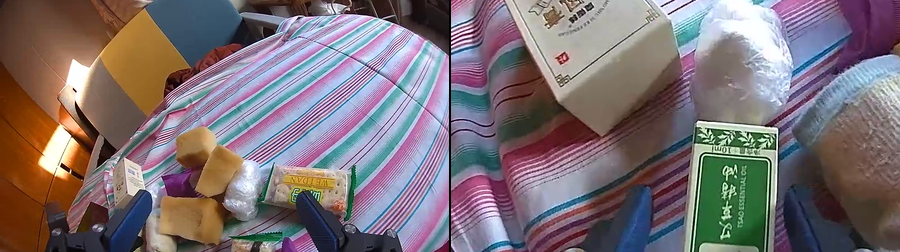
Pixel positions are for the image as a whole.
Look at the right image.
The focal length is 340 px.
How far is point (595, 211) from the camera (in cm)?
13.3
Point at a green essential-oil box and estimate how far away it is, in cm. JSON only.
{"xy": [731, 218], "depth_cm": 10.6}
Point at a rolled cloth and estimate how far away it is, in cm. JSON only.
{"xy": [886, 158], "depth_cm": 10.3}
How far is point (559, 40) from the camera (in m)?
0.114
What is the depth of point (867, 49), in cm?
14.7
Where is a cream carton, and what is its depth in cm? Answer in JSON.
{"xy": [582, 24], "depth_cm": 11.6}
